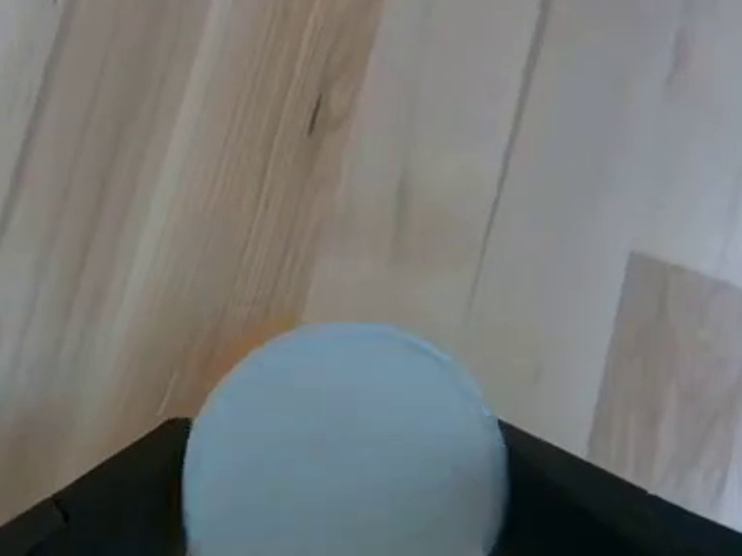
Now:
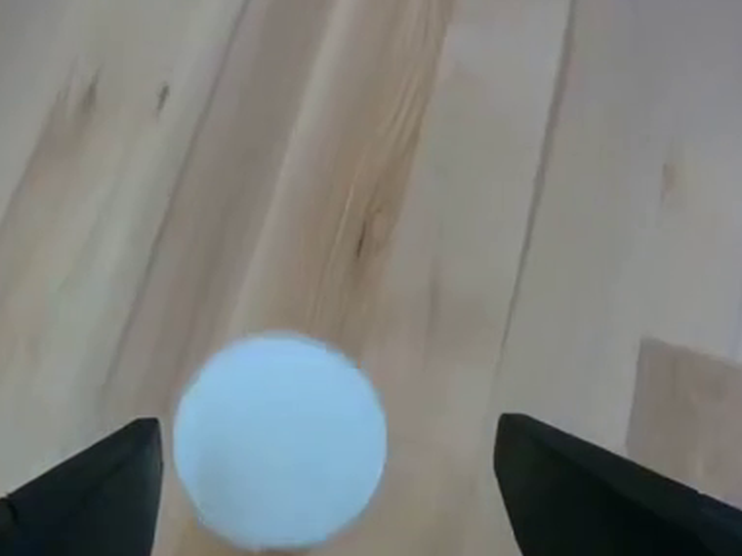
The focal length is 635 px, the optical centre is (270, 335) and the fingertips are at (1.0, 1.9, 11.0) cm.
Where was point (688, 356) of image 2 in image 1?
[676, 271]
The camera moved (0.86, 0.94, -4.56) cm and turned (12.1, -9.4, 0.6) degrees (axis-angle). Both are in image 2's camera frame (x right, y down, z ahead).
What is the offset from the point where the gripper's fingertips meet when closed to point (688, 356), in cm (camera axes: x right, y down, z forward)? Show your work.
Match in image 1: (676, 271)
Lens distortion: small
Corrected for the turn = (676, 271) rotated by (-12.1, 9.4, -0.6) degrees = (842, 401)
Parallax in x = 842 − 688 = 154 px
Pixels from centre = 842 − 270 = 572 px
Depth = (focal length × move right − pixels from centre × move ahead) ÷ parallax = (635 × 0.86 − 572 × (-4.56)) ÷ 154 = (546.1 − (-2608.32)) ÷ 154 = 3154.42 ÷ 154 = 20.5 cm
Right of the camera ≈ 13.7 cm
Down from the camera ≈ 0.7 cm
From the fingertips = (right, down, depth) − fingertips = (13.7, 0.7, 20.5) − (1.0, 1.9, 11.0) = (12.7, -1.2, 9.5) cm
Between the fingers? no
